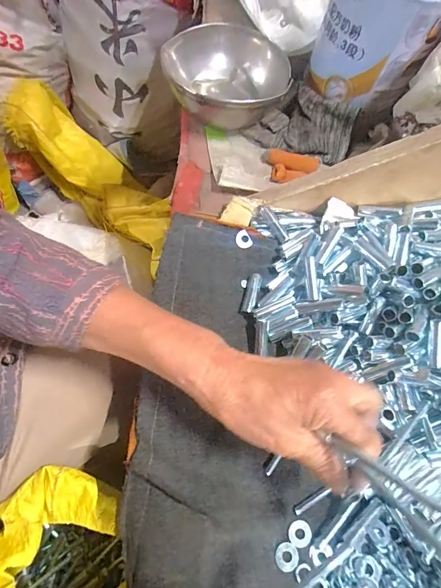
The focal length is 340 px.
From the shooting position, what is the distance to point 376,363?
11.82 inches

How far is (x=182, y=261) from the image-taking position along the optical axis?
33.1 cm

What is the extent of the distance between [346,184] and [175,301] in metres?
0.204

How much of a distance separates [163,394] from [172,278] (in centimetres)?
10.8

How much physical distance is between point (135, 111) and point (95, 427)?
0.749 metres

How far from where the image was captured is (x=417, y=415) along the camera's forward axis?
27.6 centimetres

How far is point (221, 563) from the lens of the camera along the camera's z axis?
10.00 inches

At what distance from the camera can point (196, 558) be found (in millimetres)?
253

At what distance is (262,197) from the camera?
36.4cm

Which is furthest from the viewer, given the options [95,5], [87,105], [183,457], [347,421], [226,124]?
[87,105]

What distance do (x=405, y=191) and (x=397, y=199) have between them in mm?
11

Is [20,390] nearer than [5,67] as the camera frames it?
Yes

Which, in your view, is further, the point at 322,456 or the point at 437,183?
the point at 437,183

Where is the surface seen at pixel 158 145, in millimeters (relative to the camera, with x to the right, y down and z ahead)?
(-162, -386, 874)

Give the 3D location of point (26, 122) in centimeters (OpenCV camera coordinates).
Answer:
(-39.9, -35.3, 69.1)

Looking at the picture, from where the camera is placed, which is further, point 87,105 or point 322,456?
point 87,105

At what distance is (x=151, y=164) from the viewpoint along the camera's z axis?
898 millimetres

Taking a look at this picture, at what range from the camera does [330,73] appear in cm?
39.4

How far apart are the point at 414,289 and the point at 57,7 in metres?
0.841

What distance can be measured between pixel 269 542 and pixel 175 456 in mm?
99

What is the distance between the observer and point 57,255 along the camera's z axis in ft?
0.836

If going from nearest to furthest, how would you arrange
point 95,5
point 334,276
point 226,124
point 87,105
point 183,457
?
point 183,457, point 334,276, point 226,124, point 95,5, point 87,105

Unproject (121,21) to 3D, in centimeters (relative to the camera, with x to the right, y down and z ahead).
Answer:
(-19.6, -53.9, 66.5)
